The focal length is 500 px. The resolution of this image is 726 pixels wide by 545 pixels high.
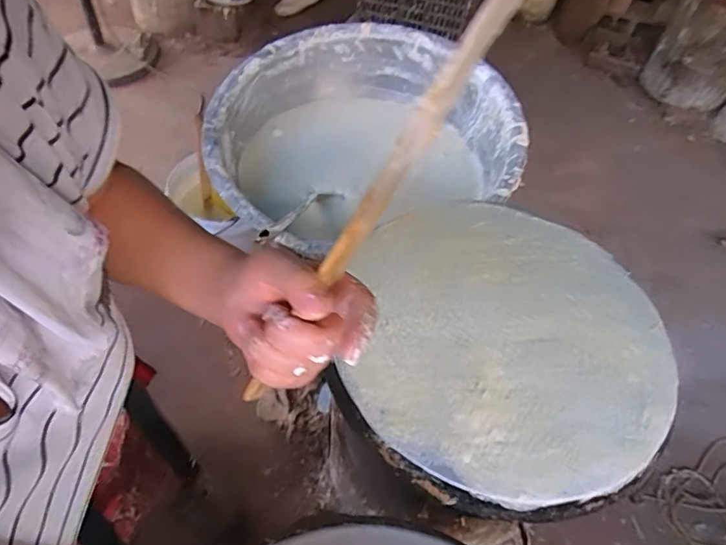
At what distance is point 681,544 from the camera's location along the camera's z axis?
46.89 inches

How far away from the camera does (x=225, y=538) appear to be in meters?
1.116

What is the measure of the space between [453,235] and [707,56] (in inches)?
80.44

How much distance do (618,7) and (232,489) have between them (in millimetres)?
2587

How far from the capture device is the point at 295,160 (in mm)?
983

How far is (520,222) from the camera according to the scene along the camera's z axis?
647mm

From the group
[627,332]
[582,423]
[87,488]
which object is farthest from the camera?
[627,332]

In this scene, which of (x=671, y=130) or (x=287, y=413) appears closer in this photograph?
(x=287, y=413)

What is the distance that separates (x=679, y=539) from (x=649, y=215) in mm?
1227

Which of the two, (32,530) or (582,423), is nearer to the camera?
(32,530)

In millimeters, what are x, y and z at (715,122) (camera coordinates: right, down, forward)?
(1494, -634, 2146)

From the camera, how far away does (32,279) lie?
220mm

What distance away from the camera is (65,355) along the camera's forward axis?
27.5 cm

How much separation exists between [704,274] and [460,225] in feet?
5.200

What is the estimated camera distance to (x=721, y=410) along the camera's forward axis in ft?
4.778

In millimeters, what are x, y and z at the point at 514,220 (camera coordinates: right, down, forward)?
(195, -67, 650)

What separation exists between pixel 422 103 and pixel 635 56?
8.909ft

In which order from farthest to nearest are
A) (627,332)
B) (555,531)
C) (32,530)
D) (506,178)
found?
(555,531) → (506,178) → (627,332) → (32,530)

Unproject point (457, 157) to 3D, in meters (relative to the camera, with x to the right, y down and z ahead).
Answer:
(0.193, -0.235, 1.036)

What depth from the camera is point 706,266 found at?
182.2 cm

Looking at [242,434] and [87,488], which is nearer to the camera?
[87,488]

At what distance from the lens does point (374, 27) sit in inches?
40.29

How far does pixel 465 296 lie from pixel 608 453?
0.677 ft
